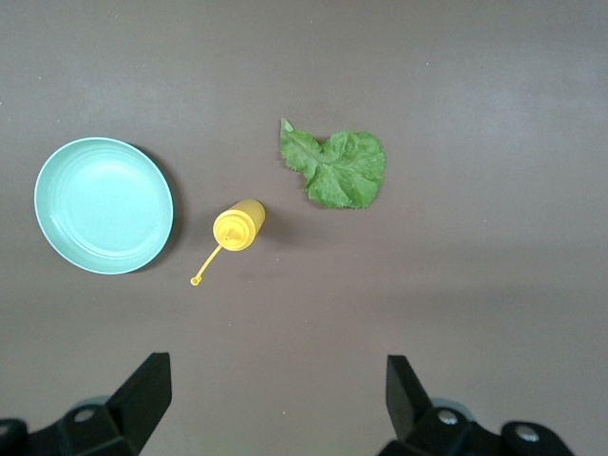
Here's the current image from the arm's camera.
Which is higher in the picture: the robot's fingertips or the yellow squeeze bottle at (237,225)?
the yellow squeeze bottle at (237,225)
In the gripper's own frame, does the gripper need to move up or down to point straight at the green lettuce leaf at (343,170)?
up
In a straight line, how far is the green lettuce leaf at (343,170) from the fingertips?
15.8 inches
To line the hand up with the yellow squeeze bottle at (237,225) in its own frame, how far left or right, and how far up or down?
left: 2.4 inches, up: 1.4 inches
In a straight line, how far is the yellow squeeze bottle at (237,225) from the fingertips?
10.0 inches
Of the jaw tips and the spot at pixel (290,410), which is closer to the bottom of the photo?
the spot at pixel (290,410)
